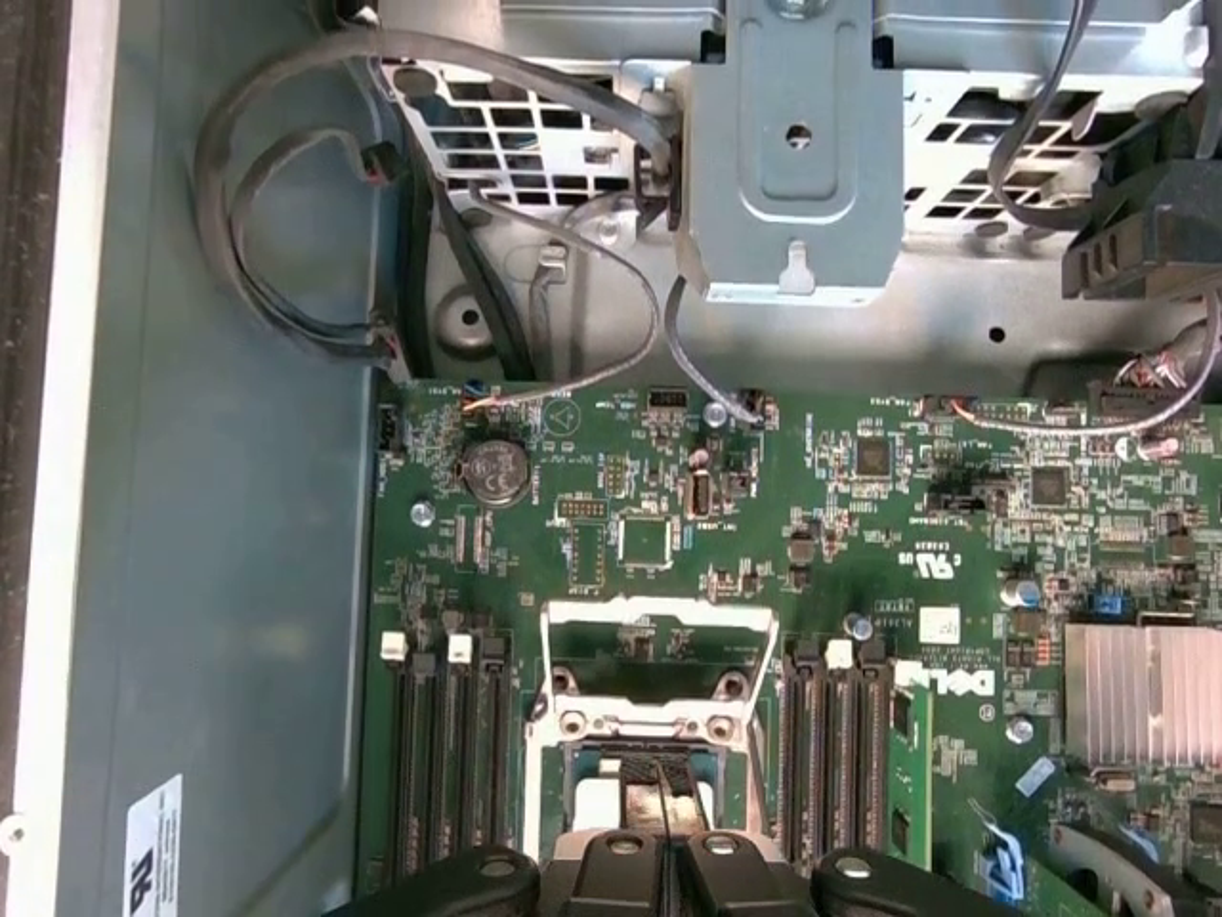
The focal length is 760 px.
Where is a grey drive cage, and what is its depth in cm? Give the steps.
Location: (793, 155)
Opposite edges: (684, 153), (904, 153)
Apparent size = 904 − 684 = 220 px
Actual size ≈ 5.0 cm
Depth = focal length × actual size ÷ apparent size = 760 × 5.0 ÷ 220 = 17.3 cm
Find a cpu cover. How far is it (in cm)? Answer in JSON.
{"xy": [592, 614], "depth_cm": 24.3}
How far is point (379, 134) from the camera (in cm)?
23.6
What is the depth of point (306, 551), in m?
0.202
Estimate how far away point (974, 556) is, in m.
0.245
